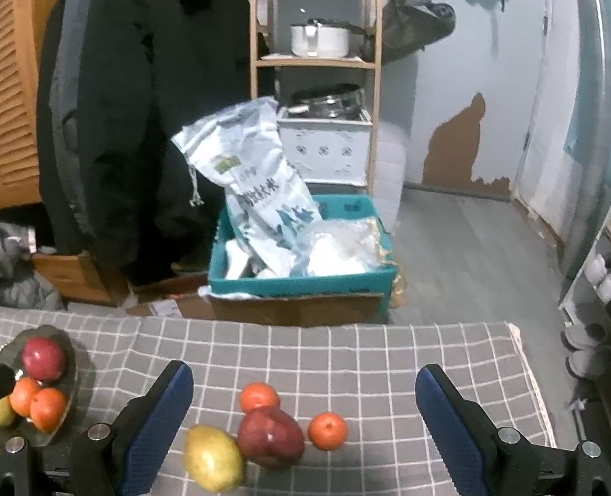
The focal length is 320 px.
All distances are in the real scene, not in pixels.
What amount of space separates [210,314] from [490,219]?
1.380m

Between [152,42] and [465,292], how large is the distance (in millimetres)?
1170

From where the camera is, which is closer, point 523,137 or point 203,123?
point 203,123

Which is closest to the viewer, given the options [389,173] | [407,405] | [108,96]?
[407,405]

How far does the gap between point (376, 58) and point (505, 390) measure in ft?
2.301

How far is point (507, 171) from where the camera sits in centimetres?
153.5

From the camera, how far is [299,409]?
36.4 cm

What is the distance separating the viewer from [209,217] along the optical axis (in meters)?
0.693

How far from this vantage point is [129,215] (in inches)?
24.80

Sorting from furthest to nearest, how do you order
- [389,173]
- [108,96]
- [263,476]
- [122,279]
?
[389,173]
[122,279]
[108,96]
[263,476]

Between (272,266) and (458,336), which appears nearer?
(458,336)

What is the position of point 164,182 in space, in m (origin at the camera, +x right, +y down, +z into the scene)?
(-0.316, -0.155, 0.677)

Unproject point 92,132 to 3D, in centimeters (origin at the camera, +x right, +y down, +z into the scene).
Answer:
(-40.4, -23.4, 49.8)

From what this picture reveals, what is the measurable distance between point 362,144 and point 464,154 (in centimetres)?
107.7

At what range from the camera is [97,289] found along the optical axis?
0.888m

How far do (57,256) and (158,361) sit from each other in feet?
2.501

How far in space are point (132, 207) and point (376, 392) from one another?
23.50 inches

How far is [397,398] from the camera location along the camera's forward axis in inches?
14.63

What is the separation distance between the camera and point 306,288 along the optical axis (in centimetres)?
57.8

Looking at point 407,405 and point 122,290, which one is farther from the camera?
point 122,290

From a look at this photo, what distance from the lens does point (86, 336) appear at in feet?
1.376

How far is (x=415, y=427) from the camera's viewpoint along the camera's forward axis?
0.338 m

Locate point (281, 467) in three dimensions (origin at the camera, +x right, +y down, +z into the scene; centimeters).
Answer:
(-2.5, 23.2, 28.7)
